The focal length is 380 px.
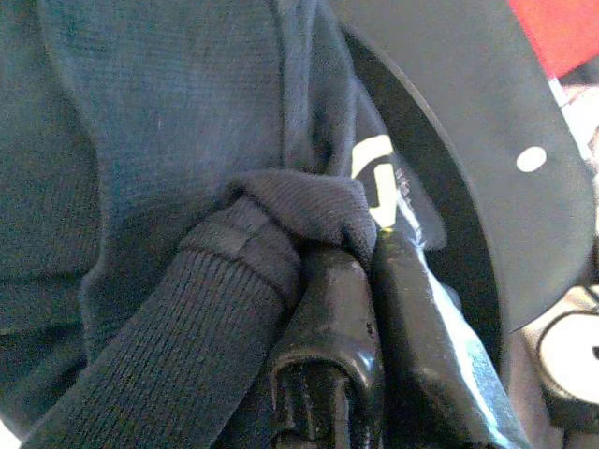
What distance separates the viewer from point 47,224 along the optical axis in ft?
0.289

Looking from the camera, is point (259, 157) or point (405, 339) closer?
point (405, 339)

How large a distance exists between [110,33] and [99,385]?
7.4cm

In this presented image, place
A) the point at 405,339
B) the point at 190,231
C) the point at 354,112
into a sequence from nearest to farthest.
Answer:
the point at 405,339 < the point at 190,231 < the point at 354,112

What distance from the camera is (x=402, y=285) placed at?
6.8 cm

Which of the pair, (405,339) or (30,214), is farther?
(30,214)

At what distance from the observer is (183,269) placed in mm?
75

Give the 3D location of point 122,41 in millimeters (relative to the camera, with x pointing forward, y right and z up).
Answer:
(86, -40, 41)

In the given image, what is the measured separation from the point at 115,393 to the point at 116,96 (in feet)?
0.200

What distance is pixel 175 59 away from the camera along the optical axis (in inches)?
3.65

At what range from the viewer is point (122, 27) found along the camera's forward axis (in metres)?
0.086

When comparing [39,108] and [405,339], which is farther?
[39,108]

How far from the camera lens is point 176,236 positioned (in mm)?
89

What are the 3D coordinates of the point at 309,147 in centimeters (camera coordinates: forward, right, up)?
(11.2, 0.3, 2.2)

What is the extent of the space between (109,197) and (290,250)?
40mm

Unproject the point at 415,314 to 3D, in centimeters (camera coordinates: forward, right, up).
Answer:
(6.2, 1.9, -1.6)

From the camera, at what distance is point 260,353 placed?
7.1 cm

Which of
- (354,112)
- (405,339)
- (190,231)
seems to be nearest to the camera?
(405,339)

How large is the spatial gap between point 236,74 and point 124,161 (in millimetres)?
39

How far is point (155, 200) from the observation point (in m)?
0.087

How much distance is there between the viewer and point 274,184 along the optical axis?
0.085 meters

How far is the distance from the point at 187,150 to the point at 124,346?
47 millimetres
